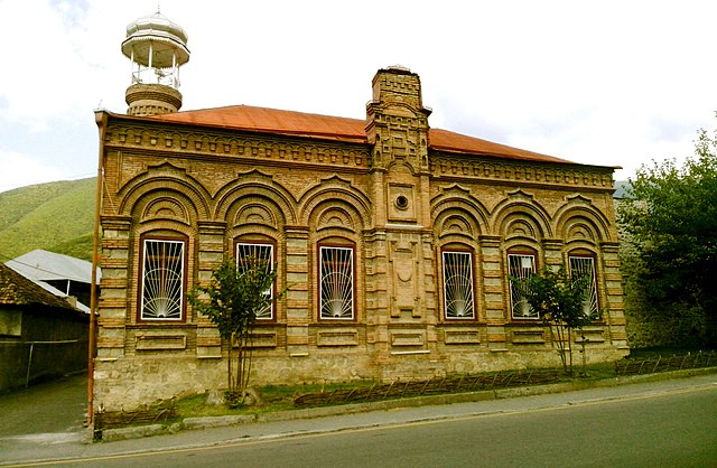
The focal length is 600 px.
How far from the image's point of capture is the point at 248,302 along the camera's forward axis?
14.5m

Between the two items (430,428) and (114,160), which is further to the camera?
(114,160)

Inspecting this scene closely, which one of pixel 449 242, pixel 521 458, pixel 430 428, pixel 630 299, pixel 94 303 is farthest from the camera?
pixel 630 299

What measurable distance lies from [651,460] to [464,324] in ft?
37.5

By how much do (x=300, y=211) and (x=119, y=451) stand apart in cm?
902

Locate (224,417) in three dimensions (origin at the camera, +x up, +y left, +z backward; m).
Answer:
(-3.87, 2.83, -12.72)

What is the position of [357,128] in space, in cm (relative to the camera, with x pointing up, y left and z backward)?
(393, 2, -2230)

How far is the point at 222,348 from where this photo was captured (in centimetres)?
1641

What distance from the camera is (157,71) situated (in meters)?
30.6

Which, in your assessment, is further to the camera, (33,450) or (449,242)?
(449,242)

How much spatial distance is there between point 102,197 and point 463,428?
442 inches

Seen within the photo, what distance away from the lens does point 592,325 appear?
20703 millimetres

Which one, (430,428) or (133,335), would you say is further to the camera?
(133,335)

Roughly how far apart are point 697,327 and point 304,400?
18924 mm

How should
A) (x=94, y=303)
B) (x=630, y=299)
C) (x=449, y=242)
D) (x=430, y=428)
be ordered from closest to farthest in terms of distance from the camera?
1. (x=430, y=428)
2. (x=94, y=303)
3. (x=449, y=242)
4. (x=630, y=299)

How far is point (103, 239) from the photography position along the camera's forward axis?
1599 cm

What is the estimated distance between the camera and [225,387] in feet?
52.7

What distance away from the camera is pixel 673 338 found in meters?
24.6

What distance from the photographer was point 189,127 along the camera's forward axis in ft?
56.3

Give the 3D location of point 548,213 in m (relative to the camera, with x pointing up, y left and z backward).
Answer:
(0.72, -6.63, -21.00)

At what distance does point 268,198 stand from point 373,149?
3.69 metres

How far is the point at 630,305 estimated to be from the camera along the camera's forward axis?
80.0 feet

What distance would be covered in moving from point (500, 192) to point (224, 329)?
423 inches
